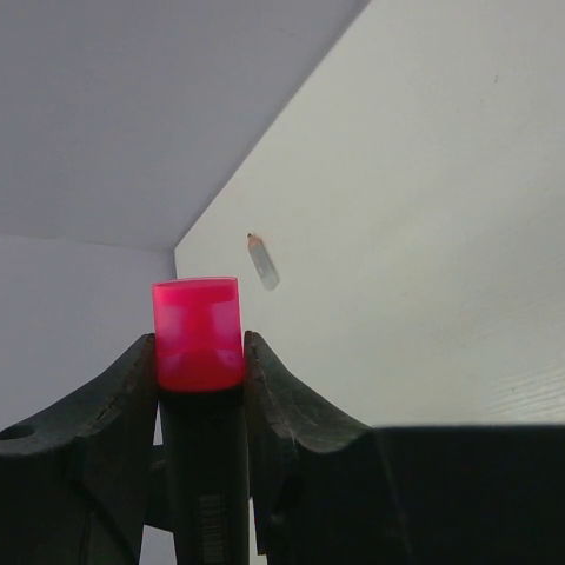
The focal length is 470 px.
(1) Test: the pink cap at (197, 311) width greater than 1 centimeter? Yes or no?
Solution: yes
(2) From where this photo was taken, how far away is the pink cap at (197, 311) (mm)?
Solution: ~137 millimeters
